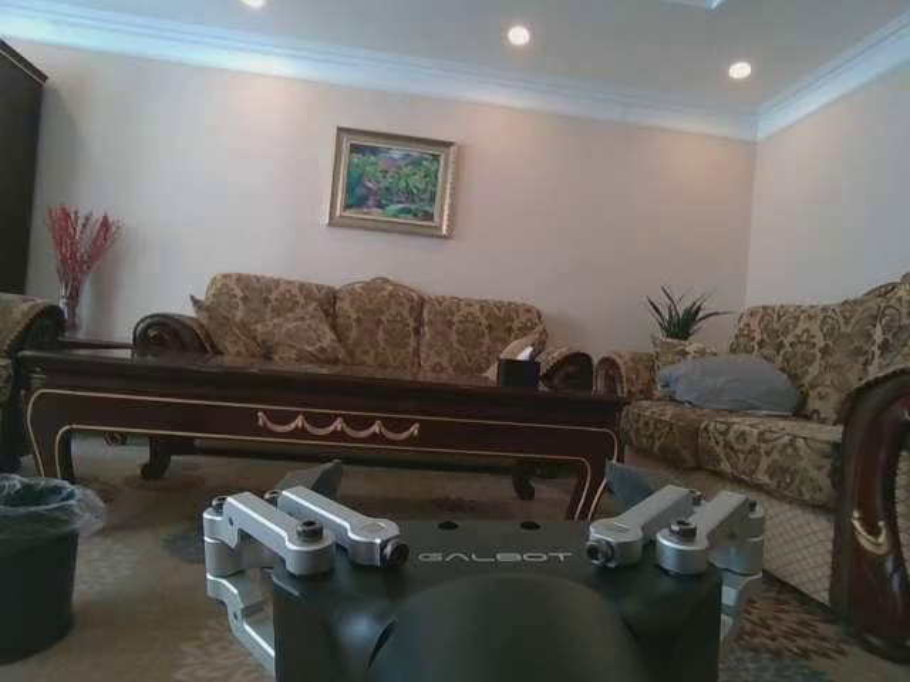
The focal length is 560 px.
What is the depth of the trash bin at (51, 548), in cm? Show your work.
Physical span ≈ 30.5 cm
Endpoints: (51, 479), (51, 644)
Span in pixels = 644 - 479 = 165 px
Distance from the camera = focal length × physical span / span in pixels = 560 × 30.5 / 165 = 103.5 cm
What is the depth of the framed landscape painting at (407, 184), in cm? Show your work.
Physical span ≈ 76.3 cm
Endpoints: (333, 176), (452, 189)
Span in pixels = √((452 - 333)² + (189 - 176)²) = 120 px
Distance from the camera = focal length × physical span / span in pixels = 560 × 76.3 / 120 = 356.1 cm
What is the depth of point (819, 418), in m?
2.05
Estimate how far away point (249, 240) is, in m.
3.47
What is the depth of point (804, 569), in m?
1.45
